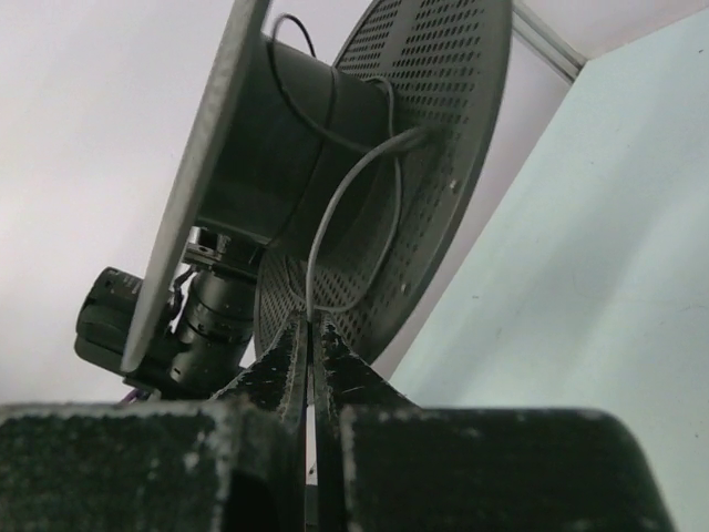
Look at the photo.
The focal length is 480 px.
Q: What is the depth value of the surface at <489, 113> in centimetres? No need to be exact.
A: 13
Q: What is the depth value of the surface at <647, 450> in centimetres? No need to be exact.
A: 36
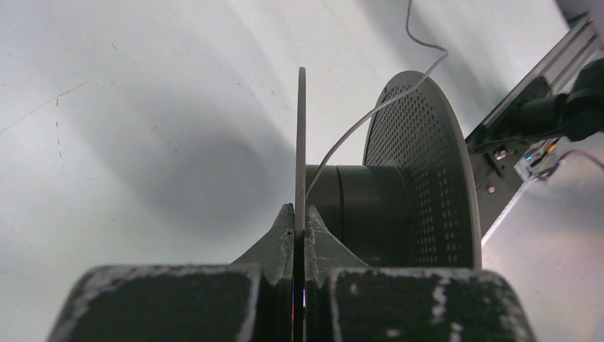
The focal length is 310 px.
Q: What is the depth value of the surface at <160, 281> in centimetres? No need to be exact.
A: 3
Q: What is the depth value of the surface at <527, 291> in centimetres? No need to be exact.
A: 47
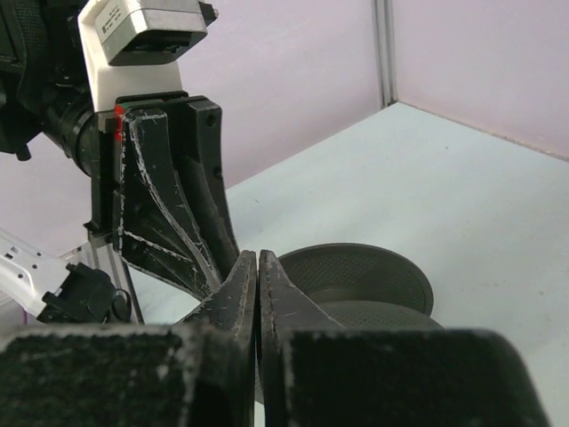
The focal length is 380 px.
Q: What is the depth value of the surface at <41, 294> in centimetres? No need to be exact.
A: 43
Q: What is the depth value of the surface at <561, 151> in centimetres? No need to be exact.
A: 66
